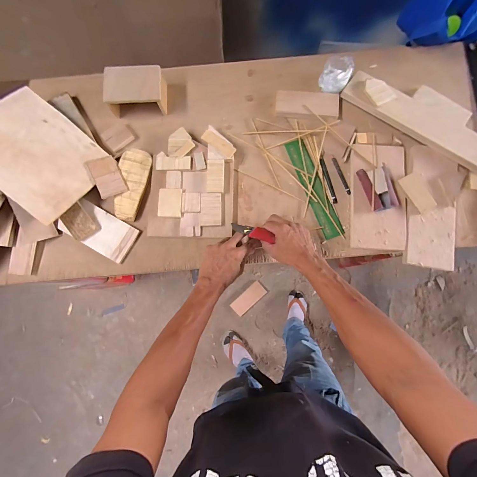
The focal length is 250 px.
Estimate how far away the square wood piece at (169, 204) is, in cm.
57.7
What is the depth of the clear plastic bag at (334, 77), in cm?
61.0
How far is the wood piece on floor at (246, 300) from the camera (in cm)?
134.4
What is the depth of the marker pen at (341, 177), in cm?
59.9
